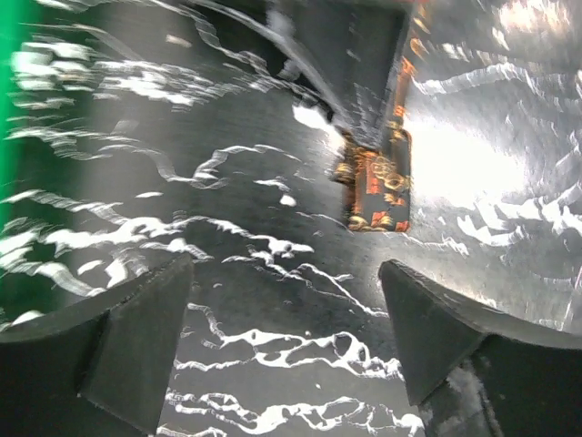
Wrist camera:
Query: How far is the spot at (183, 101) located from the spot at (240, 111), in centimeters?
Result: 4 cm
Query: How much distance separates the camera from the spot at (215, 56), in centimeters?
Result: 23 cm
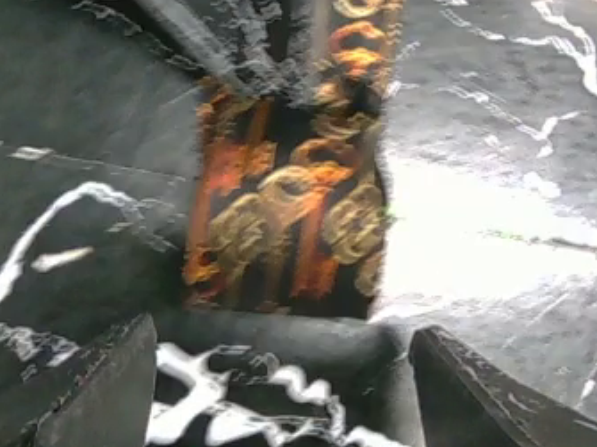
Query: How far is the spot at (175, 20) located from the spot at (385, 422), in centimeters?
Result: 10 cm
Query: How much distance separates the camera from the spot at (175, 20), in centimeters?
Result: 13 cm
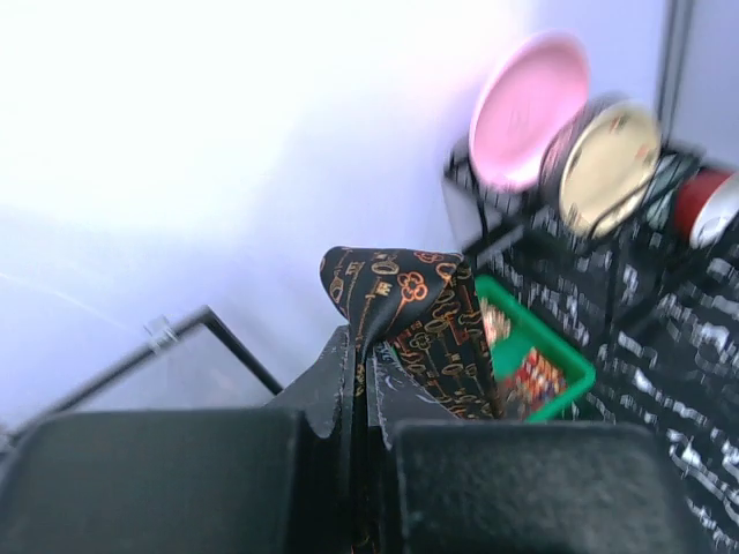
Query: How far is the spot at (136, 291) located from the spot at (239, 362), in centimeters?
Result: 19 cm
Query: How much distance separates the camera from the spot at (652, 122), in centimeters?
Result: 52 cm
